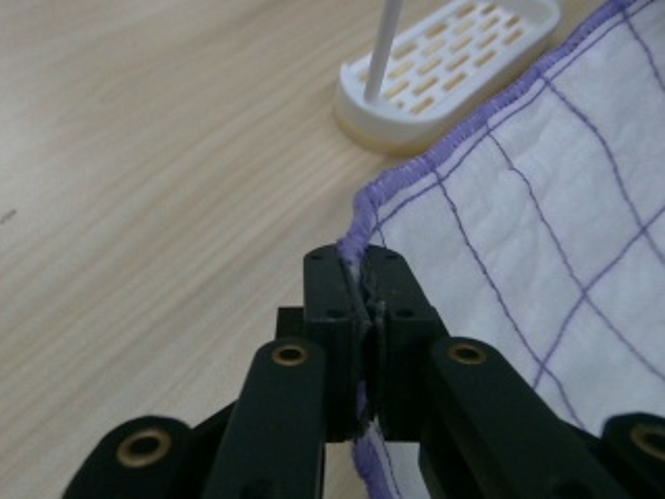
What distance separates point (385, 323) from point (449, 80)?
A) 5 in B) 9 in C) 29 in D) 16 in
B)
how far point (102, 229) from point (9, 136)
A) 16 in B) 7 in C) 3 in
C)
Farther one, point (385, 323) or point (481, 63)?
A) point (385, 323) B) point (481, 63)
B)
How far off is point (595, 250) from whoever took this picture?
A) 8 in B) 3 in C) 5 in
A)
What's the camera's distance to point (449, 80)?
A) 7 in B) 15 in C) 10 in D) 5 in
C)
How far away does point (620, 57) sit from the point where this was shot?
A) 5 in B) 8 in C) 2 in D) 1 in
B)
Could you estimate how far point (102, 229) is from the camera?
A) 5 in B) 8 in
B)
